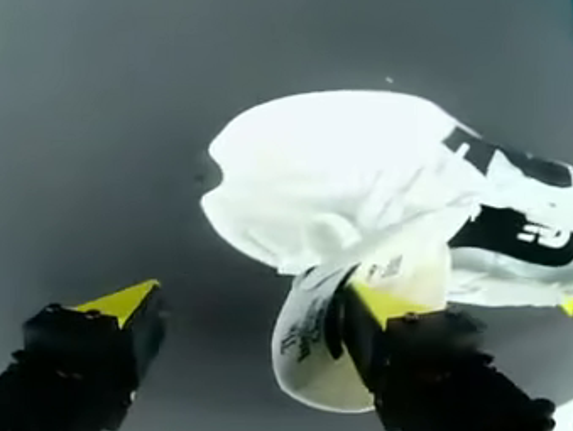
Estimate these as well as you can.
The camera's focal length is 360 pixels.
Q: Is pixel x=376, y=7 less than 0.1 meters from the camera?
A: no
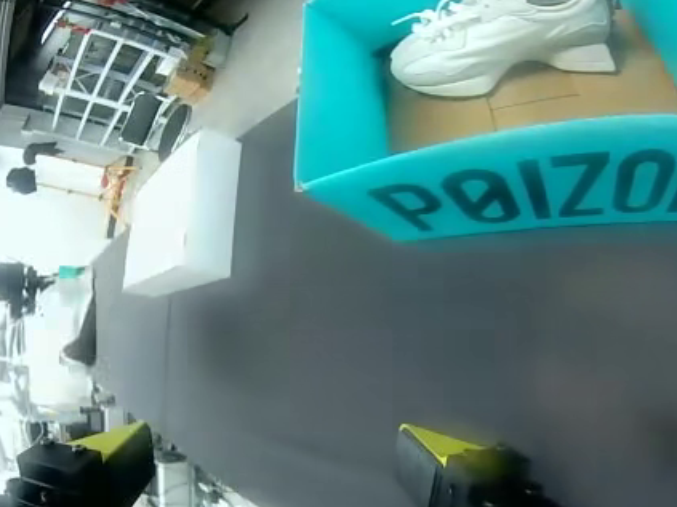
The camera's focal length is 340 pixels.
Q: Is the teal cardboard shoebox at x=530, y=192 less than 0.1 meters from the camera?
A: no
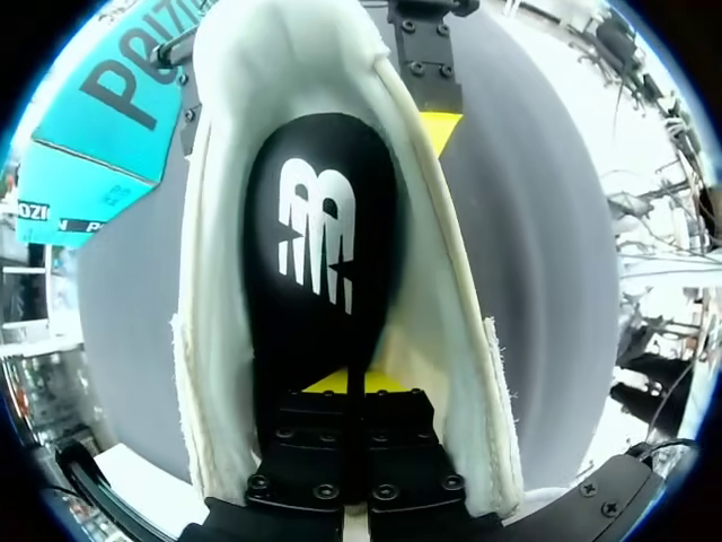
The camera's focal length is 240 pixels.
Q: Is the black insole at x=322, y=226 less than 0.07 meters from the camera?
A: no
